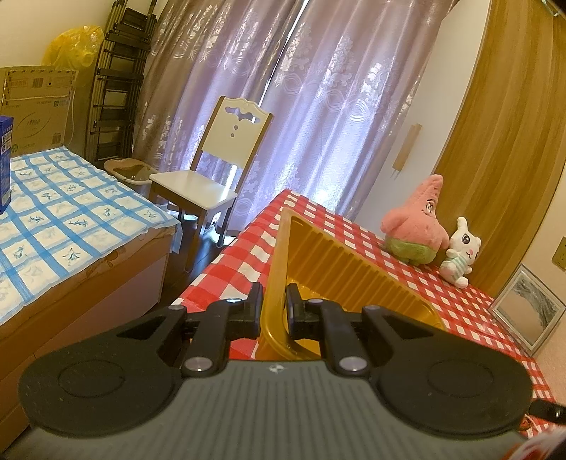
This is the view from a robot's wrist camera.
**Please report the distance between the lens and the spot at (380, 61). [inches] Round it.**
approximately 49in

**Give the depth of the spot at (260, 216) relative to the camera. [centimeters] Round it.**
approximately 50cm

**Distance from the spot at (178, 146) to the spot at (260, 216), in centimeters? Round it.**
approximately 143cm

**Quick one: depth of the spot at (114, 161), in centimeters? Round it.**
approximately 158cm

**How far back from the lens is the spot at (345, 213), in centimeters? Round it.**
approximately 156cm

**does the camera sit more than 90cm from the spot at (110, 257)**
no

